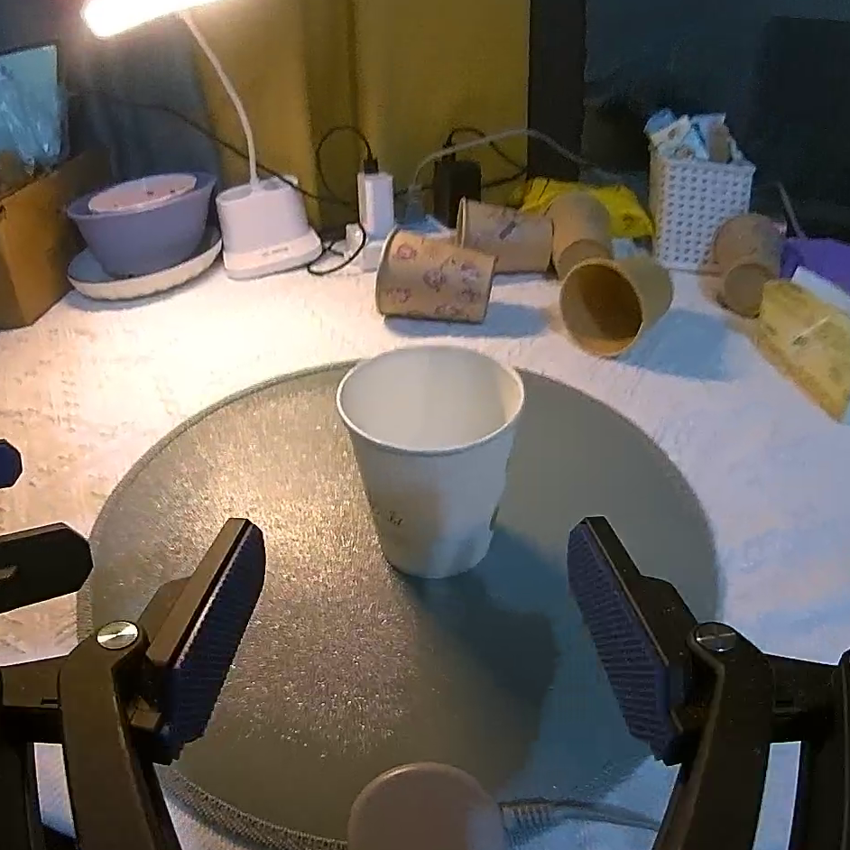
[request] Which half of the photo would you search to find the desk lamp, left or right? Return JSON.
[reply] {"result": "left"}
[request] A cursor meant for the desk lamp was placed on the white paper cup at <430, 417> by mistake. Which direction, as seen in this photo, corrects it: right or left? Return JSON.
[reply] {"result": "left"}
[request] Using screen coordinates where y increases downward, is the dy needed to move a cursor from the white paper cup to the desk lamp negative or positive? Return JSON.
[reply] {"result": "negative"}
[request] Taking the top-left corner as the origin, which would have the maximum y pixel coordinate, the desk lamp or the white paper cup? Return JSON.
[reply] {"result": "the white paper cup"}
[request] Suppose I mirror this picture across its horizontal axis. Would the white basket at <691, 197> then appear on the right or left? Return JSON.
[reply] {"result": "right"}
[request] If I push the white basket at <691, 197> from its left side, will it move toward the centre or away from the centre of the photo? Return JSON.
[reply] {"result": "away from the centre"}
